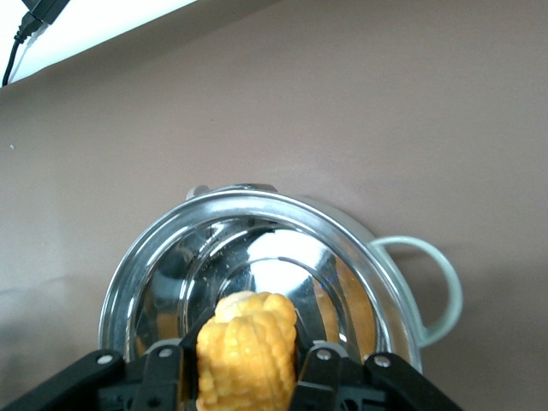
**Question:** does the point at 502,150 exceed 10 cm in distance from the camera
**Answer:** Yes

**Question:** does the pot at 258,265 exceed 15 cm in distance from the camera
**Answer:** Yes

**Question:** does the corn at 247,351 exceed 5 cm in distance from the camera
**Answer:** Yes

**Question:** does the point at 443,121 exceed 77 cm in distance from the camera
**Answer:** No

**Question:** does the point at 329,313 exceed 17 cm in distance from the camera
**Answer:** Yes

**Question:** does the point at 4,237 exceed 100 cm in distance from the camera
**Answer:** No

